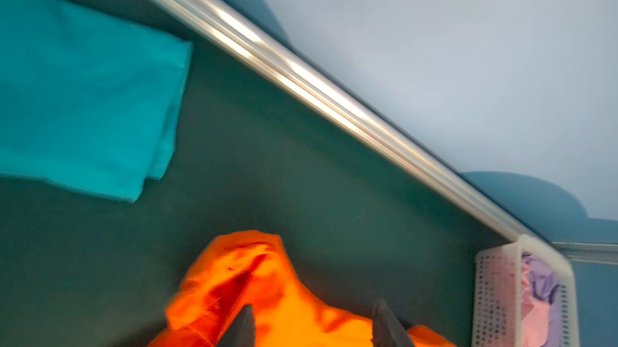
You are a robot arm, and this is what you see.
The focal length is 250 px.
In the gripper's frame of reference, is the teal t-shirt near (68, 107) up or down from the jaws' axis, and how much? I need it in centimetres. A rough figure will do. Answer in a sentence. Shift 2 cm up.
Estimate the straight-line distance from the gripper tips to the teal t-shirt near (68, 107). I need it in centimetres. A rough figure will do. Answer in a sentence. The gap is 31 cm.
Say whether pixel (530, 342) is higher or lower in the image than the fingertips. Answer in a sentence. Pixel (530, 342) is lower in the image.
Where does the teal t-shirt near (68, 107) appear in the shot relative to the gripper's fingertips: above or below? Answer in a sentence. In the shot, the teal t-shirt near (68, 107) is above the gripper's fingertips.
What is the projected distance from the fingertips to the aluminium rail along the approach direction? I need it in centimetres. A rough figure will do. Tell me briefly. Approx. 29 cm.
